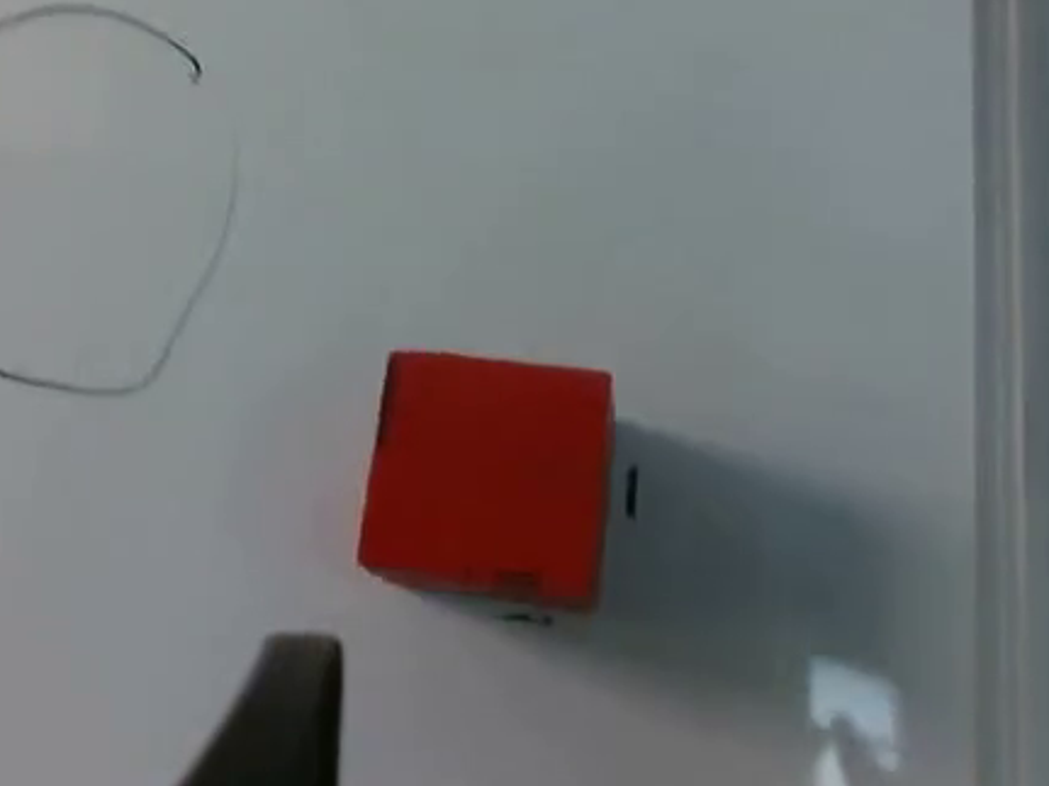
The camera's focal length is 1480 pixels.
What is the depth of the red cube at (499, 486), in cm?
31.1
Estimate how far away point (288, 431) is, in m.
0.381
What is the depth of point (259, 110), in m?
0.412
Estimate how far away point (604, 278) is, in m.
0.378
